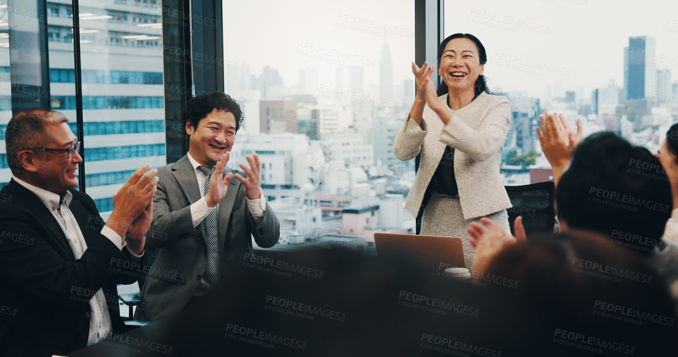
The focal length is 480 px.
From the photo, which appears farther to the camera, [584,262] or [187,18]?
[187,18]

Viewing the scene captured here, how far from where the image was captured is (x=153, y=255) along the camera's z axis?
219 cm

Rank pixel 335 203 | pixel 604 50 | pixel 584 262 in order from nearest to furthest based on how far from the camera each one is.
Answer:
pixel 584 262
pixel 604 50
pixel 335 203

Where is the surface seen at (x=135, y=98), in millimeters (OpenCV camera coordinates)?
(-1436, -568, 3355)

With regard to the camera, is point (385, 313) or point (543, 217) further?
point (543, 217)

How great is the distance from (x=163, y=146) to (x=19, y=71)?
1010mm

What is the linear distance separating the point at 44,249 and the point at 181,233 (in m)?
0.53

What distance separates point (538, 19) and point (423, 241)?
168cm

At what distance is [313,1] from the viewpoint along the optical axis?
3.13 meters

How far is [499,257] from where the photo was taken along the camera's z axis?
1.84ft

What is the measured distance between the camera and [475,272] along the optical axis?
3.05ft

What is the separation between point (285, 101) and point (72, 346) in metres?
2.08

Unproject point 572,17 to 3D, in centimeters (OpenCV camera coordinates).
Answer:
(122, -84, 248)

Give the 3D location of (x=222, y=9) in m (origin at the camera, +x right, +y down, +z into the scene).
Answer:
(-0.87, -1.26, 3.56)

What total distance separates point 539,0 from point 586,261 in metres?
2.37

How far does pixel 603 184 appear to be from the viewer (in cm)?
84

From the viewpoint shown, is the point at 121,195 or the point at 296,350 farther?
the point at 121,195

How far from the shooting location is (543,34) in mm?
2527

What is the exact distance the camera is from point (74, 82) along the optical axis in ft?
10.1

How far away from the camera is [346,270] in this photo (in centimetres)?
58

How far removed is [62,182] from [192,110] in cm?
71

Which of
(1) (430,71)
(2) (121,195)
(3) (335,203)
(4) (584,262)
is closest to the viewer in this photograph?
(4) (584,262)

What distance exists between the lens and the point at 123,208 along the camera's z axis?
1.53 m
